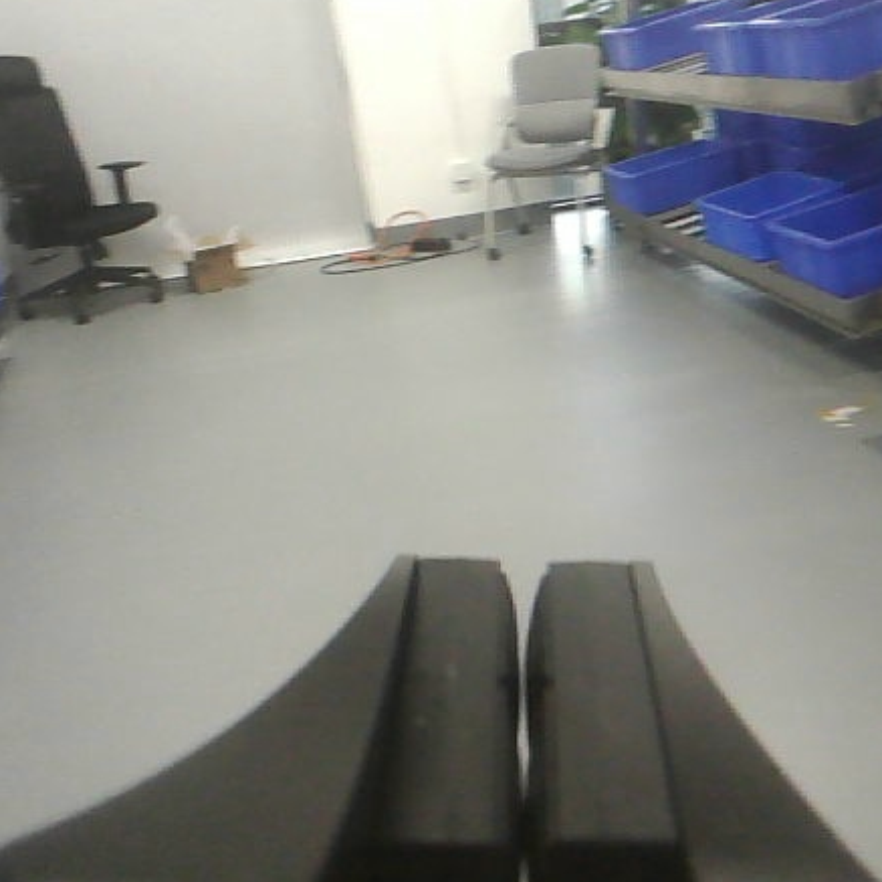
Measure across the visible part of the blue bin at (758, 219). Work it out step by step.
Actual span: about 43.1 cm
Opposite edges: (706, 239), (837, 191)
Span in pixels = sqrt((837 - 706)^2 + (239 - 191)^2) = 140 px
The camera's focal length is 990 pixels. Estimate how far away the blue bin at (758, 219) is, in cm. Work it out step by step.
Depth = focal length * actual span / span in pixels = 990 * 43.1 / 140 = 304.8 cm
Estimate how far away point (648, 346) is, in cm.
299.8
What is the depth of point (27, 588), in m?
2.07
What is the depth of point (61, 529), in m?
2.33
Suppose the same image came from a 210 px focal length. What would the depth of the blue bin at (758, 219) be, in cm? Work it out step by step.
Depth = focal length * actual span / span in pixels = 210 * 43.1 / 140 = 64.7 cm
